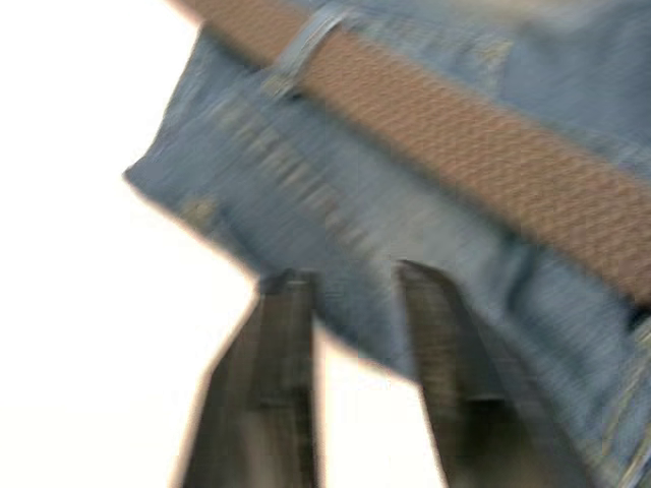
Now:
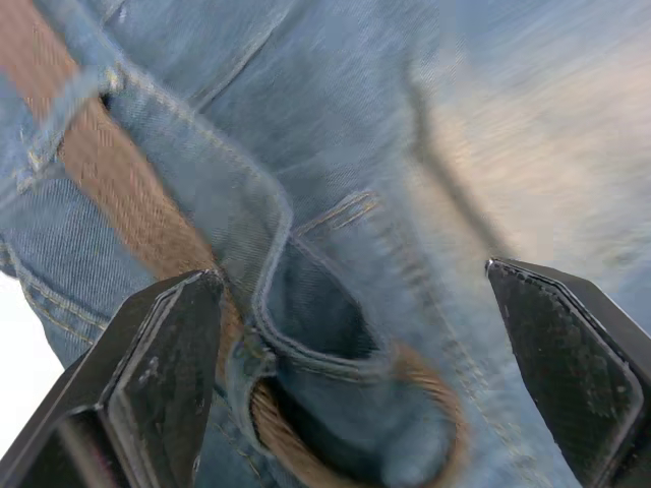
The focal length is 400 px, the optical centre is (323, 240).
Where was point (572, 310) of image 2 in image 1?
on the gripper
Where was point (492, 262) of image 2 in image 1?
on the gripper
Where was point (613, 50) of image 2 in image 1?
out of view
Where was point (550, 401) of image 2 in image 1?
on the gripper
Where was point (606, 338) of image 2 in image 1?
on the gripper
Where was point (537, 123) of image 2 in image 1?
out of view
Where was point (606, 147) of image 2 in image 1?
out of view
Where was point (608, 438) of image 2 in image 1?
on the gripper
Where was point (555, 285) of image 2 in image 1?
on the gripper
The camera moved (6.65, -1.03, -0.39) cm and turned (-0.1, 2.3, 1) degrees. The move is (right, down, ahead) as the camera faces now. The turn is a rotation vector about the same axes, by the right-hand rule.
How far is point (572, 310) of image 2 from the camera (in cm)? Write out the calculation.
Match in image 1: it moves with the camera, so can't triangulate
Estimated depth ≈ 7.0 cm
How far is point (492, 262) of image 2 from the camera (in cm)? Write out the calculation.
Match in image 1: it moves with the camera, so can't triangulate
Estimated depth ≈ 10.1 cm
